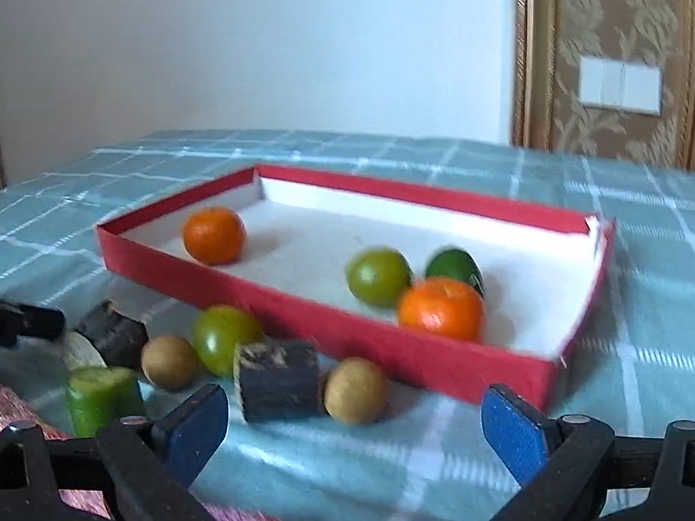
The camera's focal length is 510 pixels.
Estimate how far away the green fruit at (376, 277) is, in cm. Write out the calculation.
Actual size ≈ 3.4 cm
Opposite edges: (360, 300), (397, 251)
Size in pixels = sqrt((397 - 360)^2 + (300 - 251)^2) = 61 px
Depth = focal length * actual size / size in pixels = 510 * 3.4 / 61 = 28.4 cm
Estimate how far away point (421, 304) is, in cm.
24.0
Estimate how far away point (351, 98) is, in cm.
96.8
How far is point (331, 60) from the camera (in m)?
0.939
